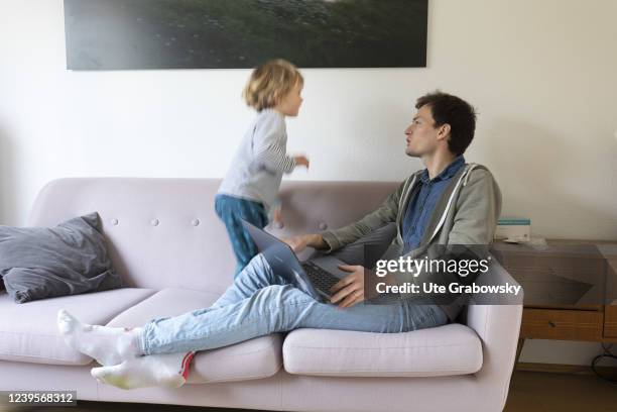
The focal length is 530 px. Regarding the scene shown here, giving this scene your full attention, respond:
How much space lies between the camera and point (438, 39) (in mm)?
2246

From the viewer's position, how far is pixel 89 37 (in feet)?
7.92

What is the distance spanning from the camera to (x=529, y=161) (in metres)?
2.28

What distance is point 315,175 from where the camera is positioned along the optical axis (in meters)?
2.39

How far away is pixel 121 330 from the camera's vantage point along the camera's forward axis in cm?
157

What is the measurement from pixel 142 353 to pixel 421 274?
859 millimetres

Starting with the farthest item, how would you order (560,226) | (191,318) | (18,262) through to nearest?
1. (560,226)
2. (18,262)
3. (191,318)

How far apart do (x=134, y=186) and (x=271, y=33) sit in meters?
0.88

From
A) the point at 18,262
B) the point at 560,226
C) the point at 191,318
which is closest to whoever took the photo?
the point at 191,318

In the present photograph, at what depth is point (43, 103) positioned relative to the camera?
2.50 metres

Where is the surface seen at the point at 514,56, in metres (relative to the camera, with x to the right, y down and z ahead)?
(0.87, -0.63, 2.23)

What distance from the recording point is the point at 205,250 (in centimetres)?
214

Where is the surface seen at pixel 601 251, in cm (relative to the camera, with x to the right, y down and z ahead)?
(114, 18, 205)

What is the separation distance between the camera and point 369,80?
2.30 meters

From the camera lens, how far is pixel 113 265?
2184mm

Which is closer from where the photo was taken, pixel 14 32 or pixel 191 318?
pixel 191 318

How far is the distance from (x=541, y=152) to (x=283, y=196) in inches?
44.2

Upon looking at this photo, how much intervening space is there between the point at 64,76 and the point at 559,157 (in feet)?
7.41

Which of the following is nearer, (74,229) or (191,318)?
(191,318)

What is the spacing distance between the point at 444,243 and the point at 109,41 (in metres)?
1.76

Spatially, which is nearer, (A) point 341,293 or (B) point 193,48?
(A) point 341,293

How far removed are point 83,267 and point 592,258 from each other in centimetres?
195

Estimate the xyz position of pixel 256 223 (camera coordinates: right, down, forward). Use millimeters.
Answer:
(-195, 66, 1983)
